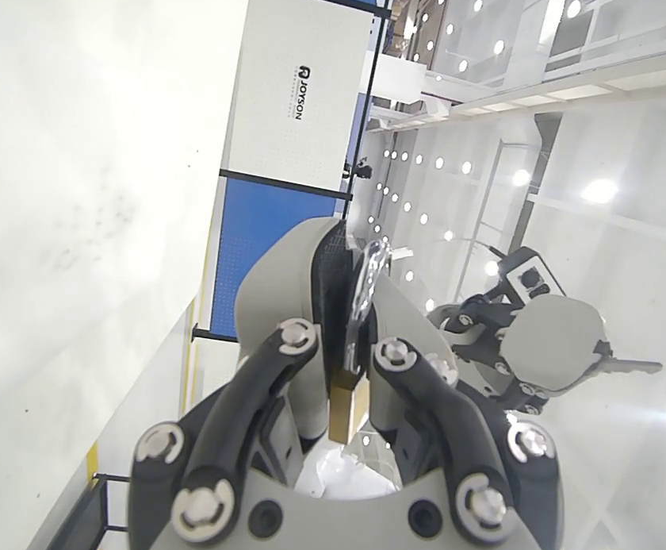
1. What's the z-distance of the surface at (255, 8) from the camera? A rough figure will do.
The camera is 270 centimeters from the surface at (255, 8).
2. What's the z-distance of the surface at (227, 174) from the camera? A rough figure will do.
The camera is 314 centimeters from the surface at (227, 174).
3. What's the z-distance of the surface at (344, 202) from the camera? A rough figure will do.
The camera is 323 centimeters from the surface at (344, 202).
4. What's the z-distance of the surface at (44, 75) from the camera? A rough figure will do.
The camera is 19 centimeters from the surface at (44, 75).
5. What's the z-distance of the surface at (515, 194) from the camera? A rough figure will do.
The camera is 856 centimeters from the surface at (515, 194).
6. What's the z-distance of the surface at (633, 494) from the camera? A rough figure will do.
The camera is 652 centimeters from the surface at (633, 494).
